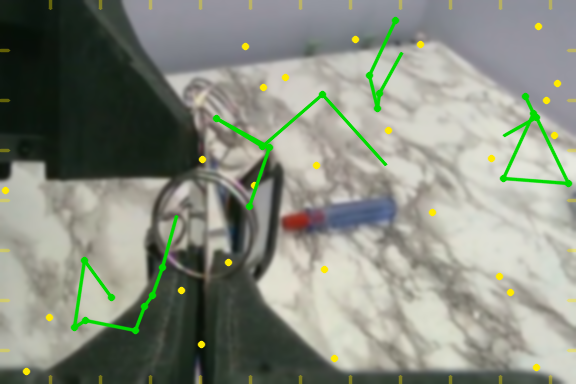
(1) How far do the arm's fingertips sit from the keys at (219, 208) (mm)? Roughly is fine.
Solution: It measures 15 millimetres.
